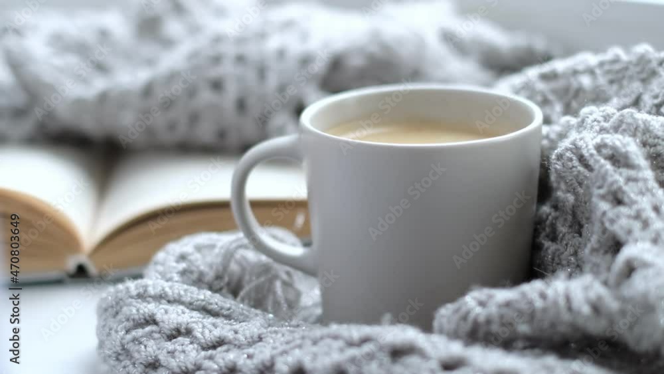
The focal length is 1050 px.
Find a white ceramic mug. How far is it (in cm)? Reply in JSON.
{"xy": [407, 201], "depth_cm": 34.0}
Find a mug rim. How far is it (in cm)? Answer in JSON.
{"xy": [421, 87], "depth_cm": 40.5}
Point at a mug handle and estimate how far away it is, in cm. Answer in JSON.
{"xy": [248, 216], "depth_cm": 39.7}
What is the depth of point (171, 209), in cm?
48.6
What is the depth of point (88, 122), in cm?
57.9
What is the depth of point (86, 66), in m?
0.60
